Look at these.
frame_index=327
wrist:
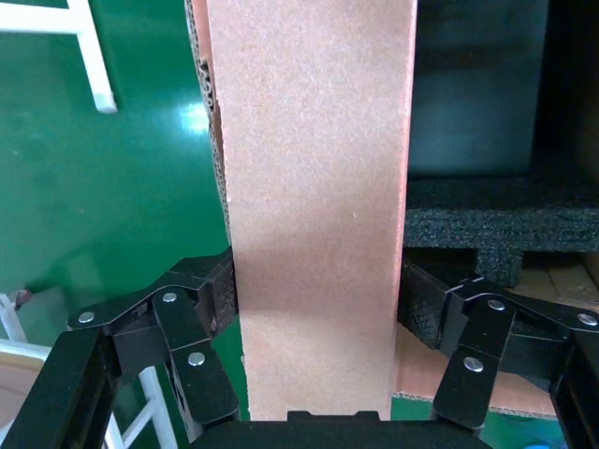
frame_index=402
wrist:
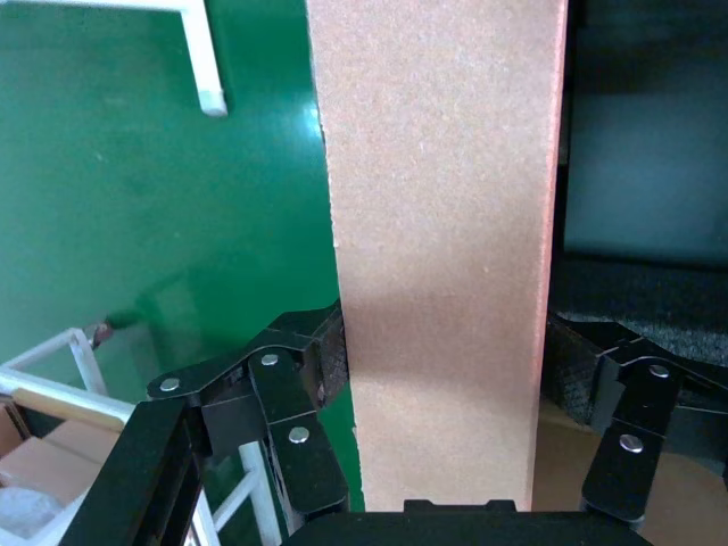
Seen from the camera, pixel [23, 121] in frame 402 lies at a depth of 162 centimeters.
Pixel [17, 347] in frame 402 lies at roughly 236 centimeters from the camera.
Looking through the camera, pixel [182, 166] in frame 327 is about 131 centimeters away.
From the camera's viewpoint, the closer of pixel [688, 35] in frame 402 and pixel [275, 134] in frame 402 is pixel [688, 35] in frame 402.
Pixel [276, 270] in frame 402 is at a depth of 146 centimeters.
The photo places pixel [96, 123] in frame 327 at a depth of 132 centimeters.
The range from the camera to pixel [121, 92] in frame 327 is 124 centimeters.
